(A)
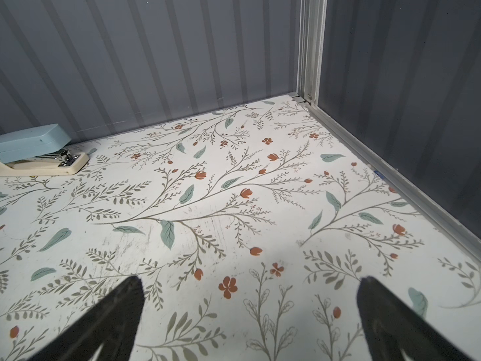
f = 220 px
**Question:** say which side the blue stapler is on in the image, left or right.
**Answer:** left

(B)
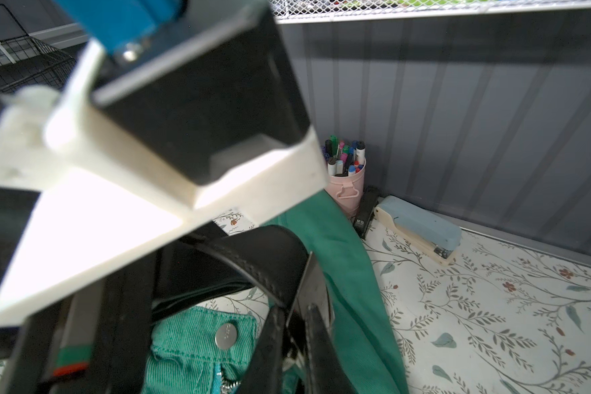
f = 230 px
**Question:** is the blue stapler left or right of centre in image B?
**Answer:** right

